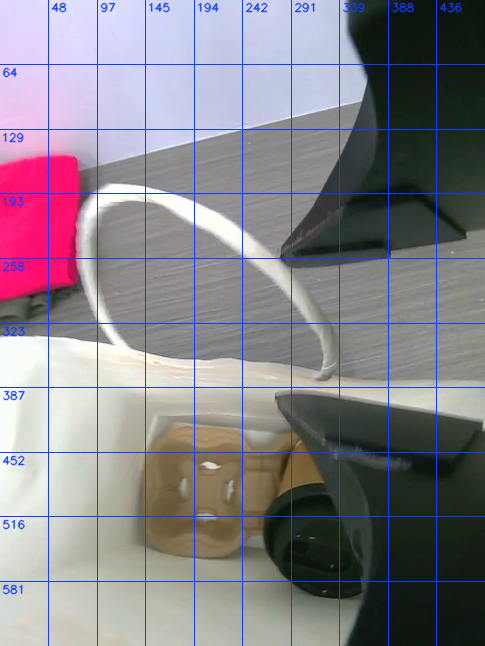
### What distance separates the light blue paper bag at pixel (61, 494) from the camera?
approximately 232 mm

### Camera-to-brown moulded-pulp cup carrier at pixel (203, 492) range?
approximately 381 mm

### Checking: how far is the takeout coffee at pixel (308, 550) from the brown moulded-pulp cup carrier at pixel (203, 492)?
approximately 150 mm

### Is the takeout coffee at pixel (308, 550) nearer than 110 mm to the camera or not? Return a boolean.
false

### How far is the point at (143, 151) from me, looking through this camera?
approximately 578 mm

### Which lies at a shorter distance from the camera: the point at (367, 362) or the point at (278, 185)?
the point at (367, 362)

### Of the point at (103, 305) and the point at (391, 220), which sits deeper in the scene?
the point at (103, 305)

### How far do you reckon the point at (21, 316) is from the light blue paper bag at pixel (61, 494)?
approximately 301 mm

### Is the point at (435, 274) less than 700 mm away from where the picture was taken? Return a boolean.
true

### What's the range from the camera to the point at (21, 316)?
approximately 466 mm

